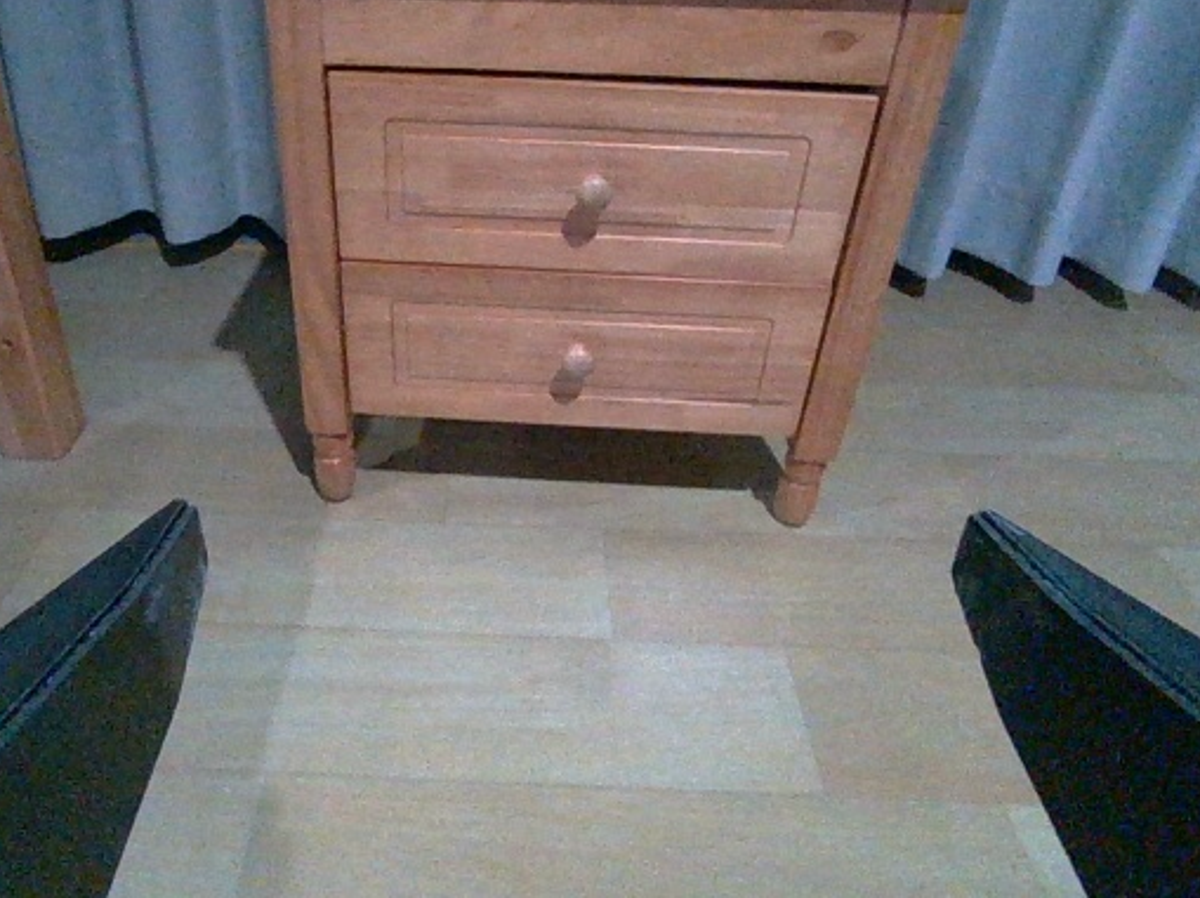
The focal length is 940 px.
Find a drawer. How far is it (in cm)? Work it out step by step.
Pixel: (526, 173)
Edges: (334, 161), (854, 190)
Apparent span = √((854 − 334)² + (190 − 161)²) = 521 px
Real span ≈ 35.6 cm
Distance from the camera = focal length × real span ÷ apparent span = 940 × 35.6 ÷ 521 = 64.2 cm
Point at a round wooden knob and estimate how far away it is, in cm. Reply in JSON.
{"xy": [595, 192], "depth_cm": 64.6}
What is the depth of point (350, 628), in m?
0.726
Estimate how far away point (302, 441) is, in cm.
92.3
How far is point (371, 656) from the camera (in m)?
0.702
